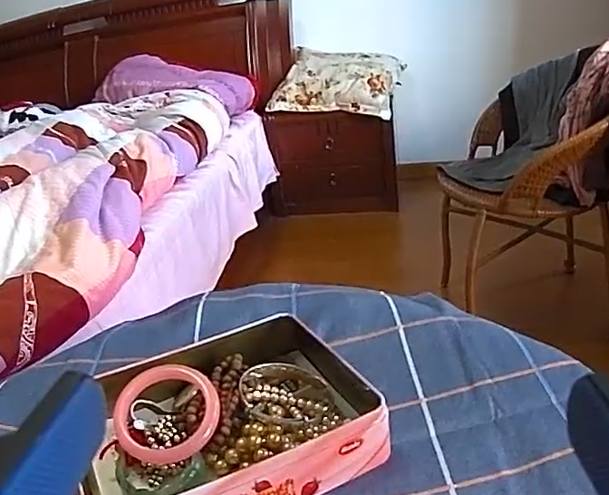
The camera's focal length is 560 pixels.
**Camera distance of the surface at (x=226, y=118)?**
193 cm.

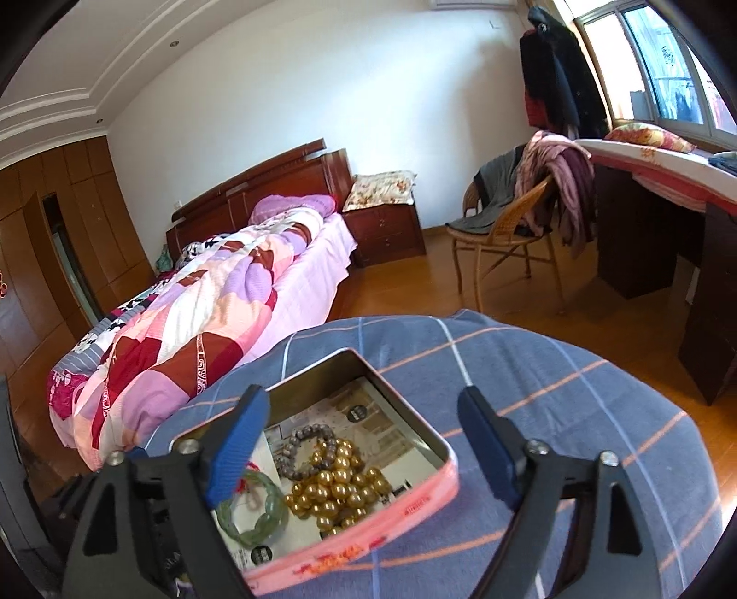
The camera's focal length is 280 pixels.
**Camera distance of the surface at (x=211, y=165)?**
219 cm.

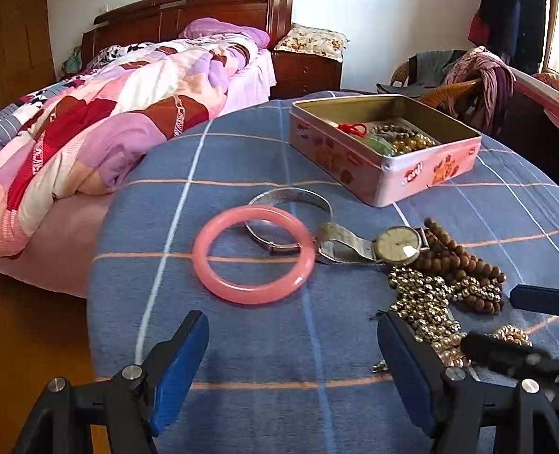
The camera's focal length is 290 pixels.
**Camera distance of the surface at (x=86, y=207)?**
50 cm.

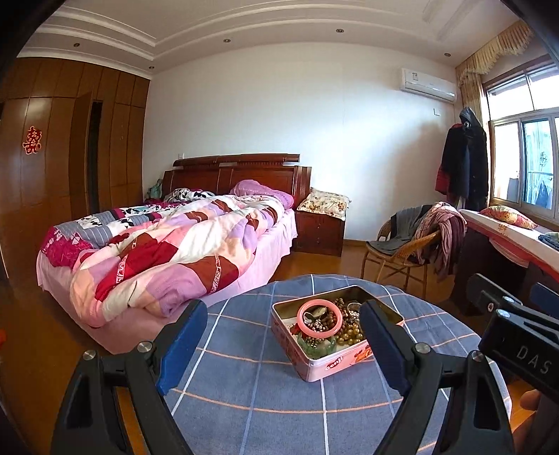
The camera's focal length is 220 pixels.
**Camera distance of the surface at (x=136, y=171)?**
298 cm.

